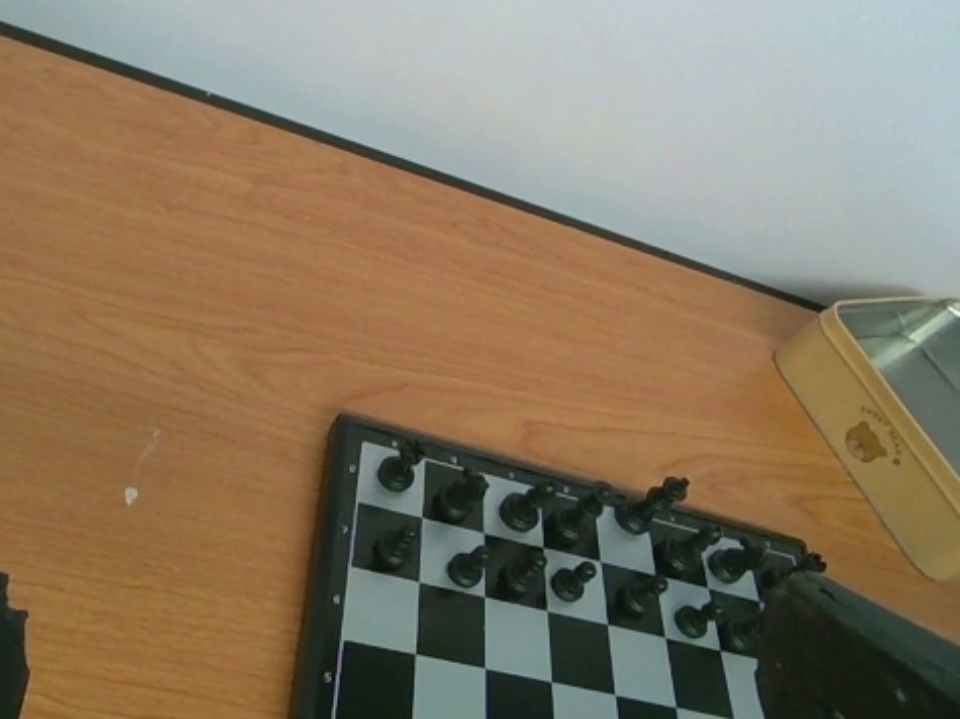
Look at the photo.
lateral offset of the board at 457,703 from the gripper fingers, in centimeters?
2.8 cm to the right
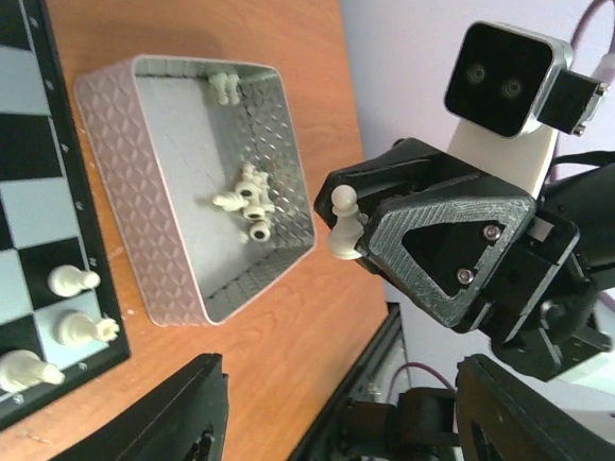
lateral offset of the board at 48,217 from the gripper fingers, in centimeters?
15.0 cm to the left
